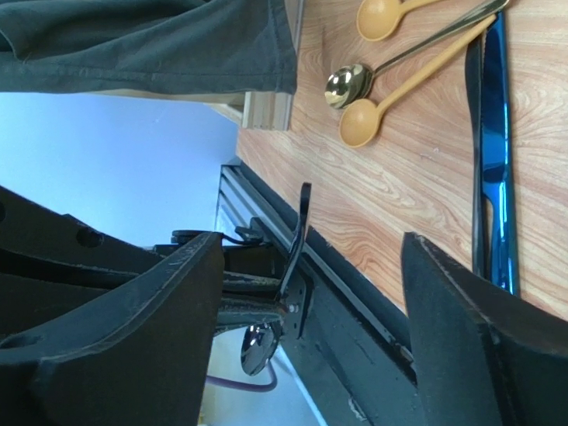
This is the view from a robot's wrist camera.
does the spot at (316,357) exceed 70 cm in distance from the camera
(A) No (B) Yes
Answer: (A)
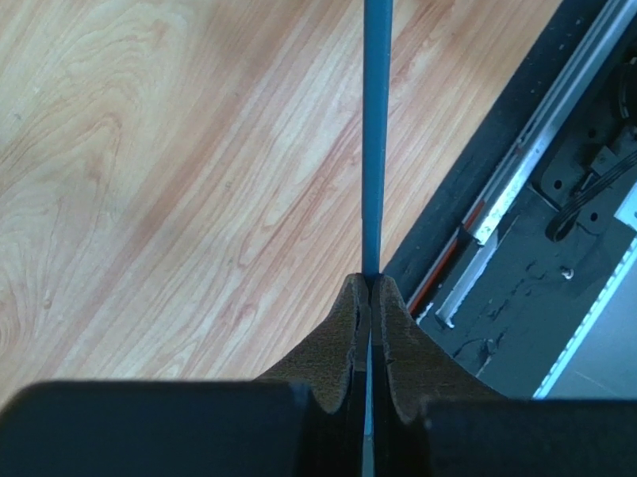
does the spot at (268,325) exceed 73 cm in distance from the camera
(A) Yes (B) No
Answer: (B)
